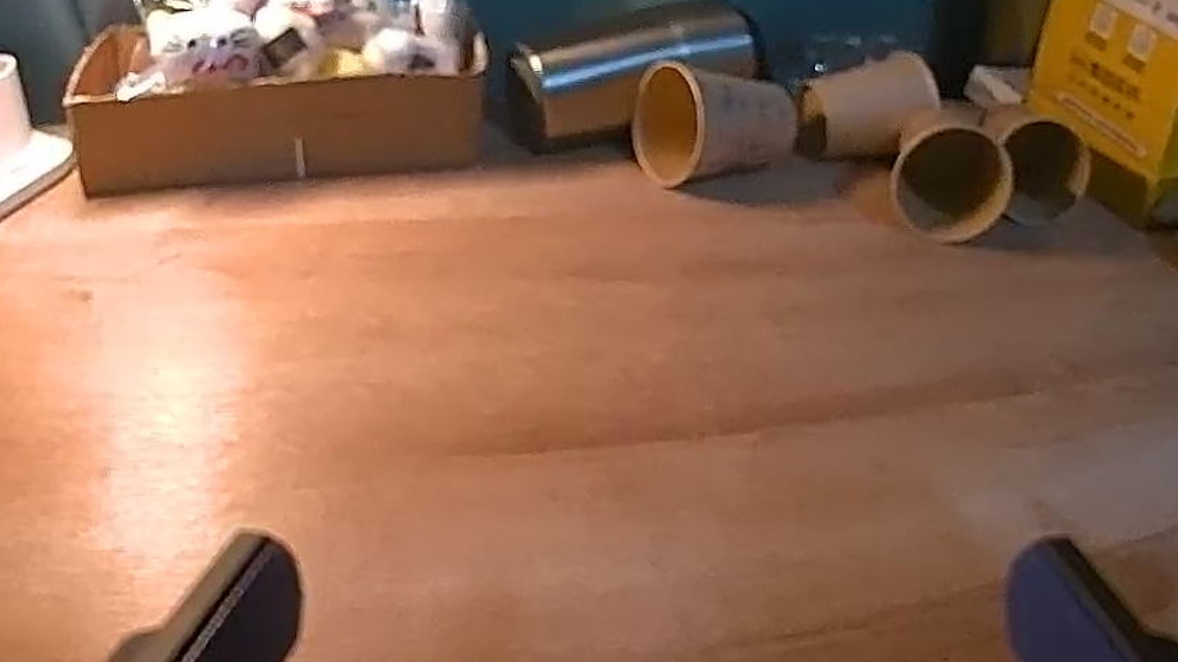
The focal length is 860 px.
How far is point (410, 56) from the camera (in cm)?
48.5
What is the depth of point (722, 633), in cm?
27.1
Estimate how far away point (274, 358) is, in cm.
35.2
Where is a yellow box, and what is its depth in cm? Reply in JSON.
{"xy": [1141, 50], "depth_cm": 49.7}
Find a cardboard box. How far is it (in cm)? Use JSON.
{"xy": [391, 120], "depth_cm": 47.3}
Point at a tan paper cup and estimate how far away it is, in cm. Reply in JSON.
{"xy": [701, 125], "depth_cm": 47.7}
